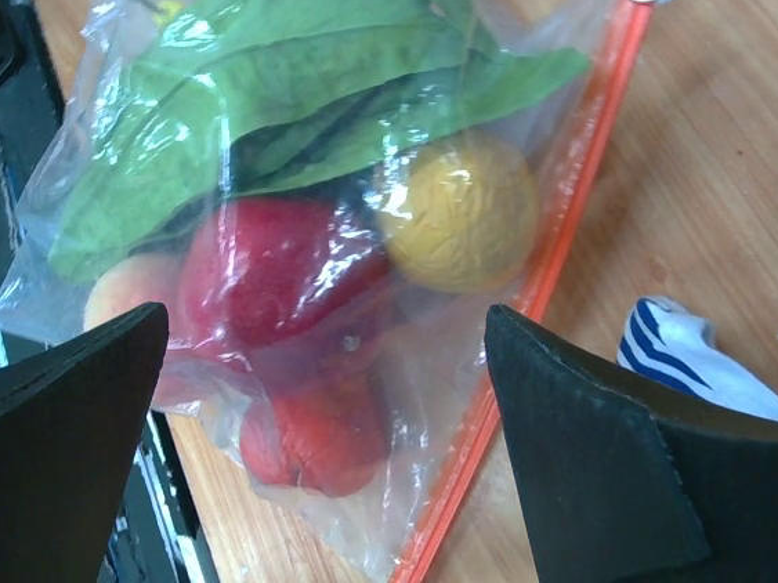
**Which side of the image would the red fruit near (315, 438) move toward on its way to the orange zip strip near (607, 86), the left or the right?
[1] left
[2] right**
[2] right

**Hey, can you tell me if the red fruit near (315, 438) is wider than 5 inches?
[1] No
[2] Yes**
[1] No

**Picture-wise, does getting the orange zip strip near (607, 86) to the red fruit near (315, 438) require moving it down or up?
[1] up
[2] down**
[2] down

